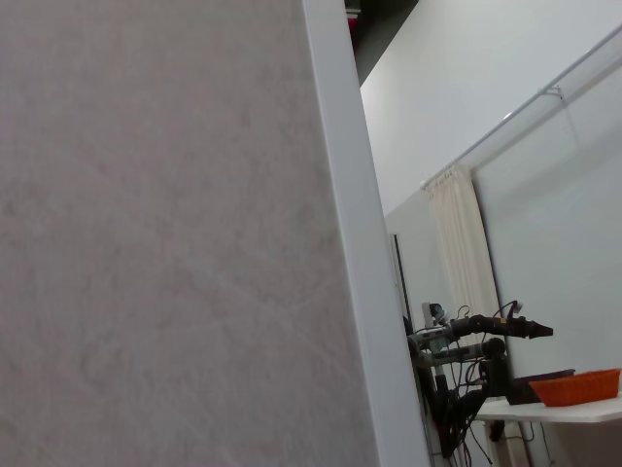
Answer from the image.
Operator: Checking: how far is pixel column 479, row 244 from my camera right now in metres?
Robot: Roughly 2.62 metres.
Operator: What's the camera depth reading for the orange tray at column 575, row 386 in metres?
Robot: Roughly 1.89 metres.
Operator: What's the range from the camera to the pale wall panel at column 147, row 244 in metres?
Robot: Roughly 0.64 metres.
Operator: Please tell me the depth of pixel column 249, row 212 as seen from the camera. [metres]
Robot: Roughly 0.68 metres.
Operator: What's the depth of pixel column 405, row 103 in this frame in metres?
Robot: Roughly 3.37 metres.
